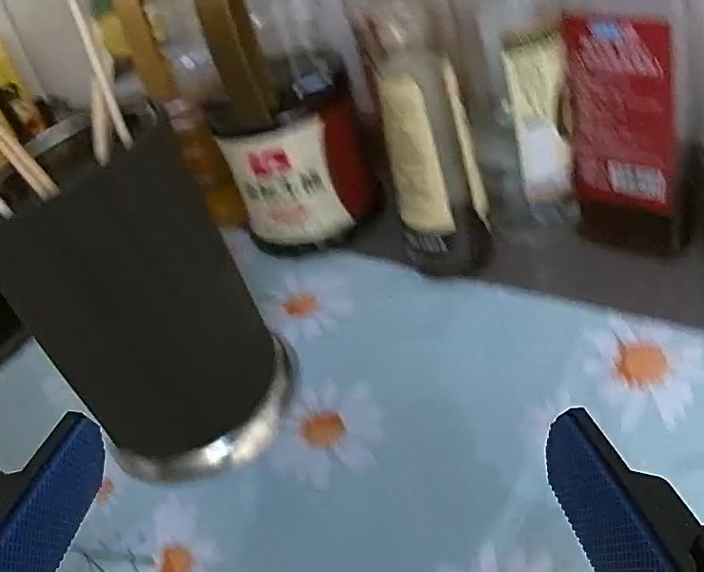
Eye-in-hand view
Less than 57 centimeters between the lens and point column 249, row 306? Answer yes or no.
Yes

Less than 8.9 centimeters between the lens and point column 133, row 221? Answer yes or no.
No

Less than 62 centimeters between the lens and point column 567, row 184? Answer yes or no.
Yes

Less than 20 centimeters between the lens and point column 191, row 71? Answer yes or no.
No

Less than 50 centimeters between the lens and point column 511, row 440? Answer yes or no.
Yes

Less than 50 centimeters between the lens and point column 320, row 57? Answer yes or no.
Yes

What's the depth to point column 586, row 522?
About 9.6 centimeters

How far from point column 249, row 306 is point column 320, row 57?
About 16.4 centimeters

